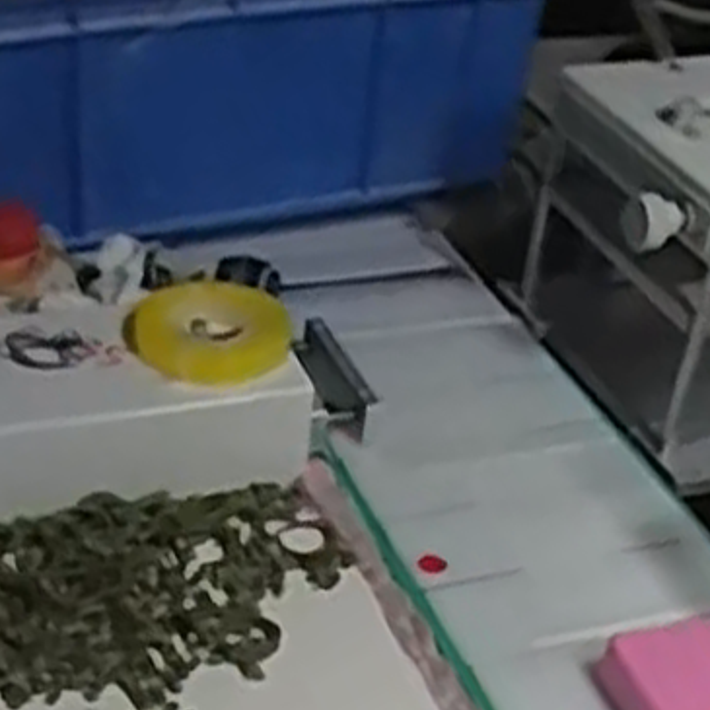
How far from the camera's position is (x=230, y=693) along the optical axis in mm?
453

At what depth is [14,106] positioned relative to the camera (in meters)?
0.63

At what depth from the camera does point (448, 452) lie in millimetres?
566

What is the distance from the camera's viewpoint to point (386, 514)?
525 millimetres

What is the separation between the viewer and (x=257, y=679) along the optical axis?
0.46 meters

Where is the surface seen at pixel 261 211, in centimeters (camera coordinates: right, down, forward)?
(-4.5, -6.9, 71.3)

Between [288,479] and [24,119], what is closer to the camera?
[288,479]

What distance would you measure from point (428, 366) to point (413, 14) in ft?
0.56

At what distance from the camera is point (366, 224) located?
753 mm

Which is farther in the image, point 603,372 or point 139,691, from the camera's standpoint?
point 603,372

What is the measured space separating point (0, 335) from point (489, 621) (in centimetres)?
20.9

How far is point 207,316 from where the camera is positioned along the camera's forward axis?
553mm

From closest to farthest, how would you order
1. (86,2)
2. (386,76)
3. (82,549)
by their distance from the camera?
(82,549) → (86,2) → (386,76)

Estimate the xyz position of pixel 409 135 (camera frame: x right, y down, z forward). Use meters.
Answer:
(0.026, -0.107, 0.733)

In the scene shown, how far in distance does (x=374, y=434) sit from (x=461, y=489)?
0.140 feet

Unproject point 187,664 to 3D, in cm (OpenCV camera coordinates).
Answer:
(-5.4, 10.0, 46.4)

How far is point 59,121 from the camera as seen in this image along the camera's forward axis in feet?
2.13

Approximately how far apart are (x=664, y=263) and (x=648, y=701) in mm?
182

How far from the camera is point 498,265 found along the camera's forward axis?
0.71 metres

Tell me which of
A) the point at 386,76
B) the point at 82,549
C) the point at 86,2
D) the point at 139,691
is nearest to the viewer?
the point at 139,691

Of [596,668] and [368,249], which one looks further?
[368,249]

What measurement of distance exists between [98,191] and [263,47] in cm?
9.9

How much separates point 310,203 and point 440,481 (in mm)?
221
